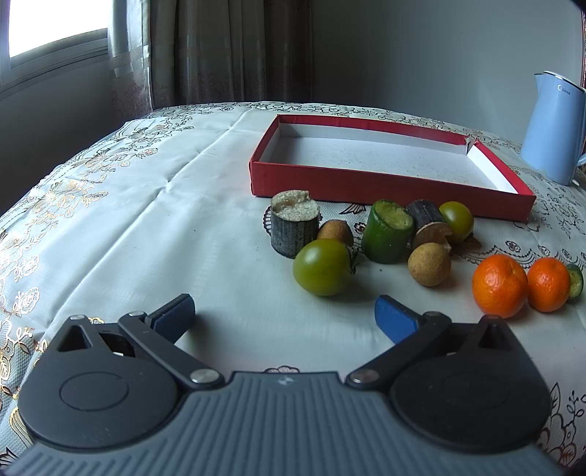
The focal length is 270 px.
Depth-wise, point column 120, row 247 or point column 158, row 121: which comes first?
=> point column 120, row 247
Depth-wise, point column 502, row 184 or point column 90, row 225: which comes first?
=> point column 90, row 225
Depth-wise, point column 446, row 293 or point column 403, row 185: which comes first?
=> point column 446, row 293
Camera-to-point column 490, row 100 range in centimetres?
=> 75.2
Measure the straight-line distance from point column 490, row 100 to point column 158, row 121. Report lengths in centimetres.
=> 113.8
